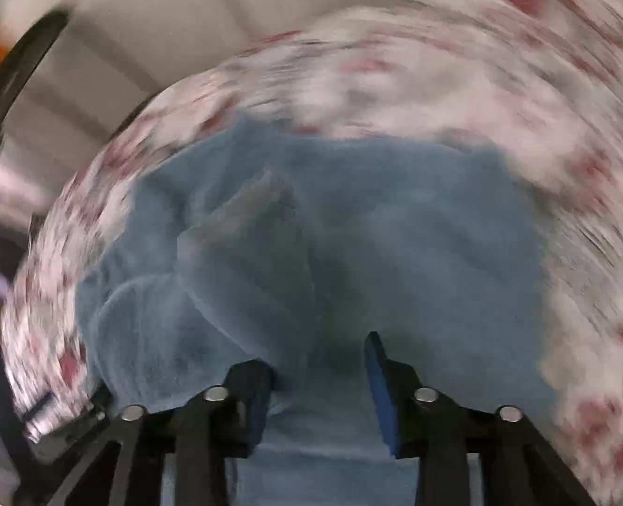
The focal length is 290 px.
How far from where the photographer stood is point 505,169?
13.3 centimetres

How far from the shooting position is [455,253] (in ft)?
0.41

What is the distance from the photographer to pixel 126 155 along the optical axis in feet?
1.00

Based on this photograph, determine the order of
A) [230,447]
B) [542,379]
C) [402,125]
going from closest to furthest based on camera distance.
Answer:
[230,447] < [542,379] < [402,125]

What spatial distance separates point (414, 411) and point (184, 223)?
19.6 centimetres

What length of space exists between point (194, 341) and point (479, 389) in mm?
149

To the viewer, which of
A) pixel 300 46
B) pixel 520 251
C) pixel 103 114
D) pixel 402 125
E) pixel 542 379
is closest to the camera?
pixel 542 379

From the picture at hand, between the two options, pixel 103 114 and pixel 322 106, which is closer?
pixel 322 106

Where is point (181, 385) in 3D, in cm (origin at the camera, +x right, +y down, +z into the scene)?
(-7.8, 7.7, 14.6)

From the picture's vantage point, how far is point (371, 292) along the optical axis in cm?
13.3

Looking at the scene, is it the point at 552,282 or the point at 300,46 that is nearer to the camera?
the point at 552,282

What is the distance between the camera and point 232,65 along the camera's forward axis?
28.8 centimetres

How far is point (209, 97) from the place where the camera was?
276mm

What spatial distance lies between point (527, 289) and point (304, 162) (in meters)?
0.15

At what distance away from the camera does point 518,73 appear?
143mm

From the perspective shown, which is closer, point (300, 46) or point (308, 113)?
point (308, 113)

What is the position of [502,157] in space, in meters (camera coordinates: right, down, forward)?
(0.111, -0.058, 0.136)

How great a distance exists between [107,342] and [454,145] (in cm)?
28.1

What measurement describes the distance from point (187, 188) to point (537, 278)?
242 mm

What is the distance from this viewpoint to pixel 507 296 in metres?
0.12

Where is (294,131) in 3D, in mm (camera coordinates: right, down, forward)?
(-13, -89, 197)

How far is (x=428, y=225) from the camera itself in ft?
0.43

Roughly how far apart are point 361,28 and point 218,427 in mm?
329
